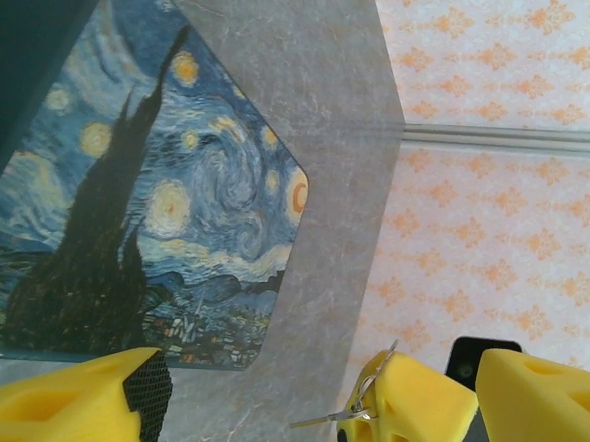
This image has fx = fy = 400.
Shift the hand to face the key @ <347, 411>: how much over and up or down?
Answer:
Right: 1.0 cm, down: 5.9 cm
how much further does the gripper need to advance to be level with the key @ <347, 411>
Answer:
3.4 cm
